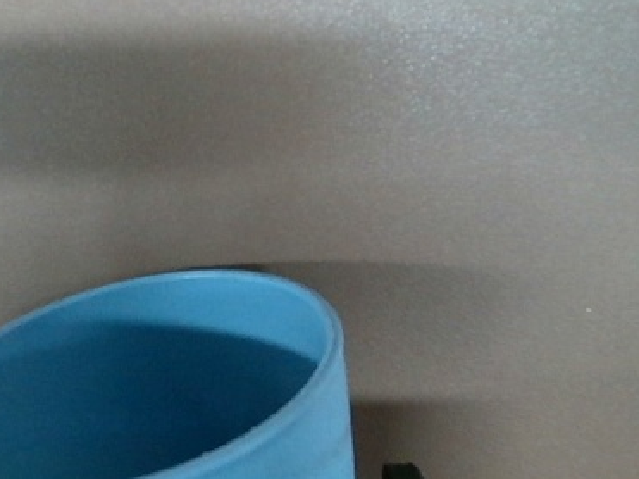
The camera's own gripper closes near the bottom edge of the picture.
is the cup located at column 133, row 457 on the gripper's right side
no
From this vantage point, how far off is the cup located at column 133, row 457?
6.2 inches
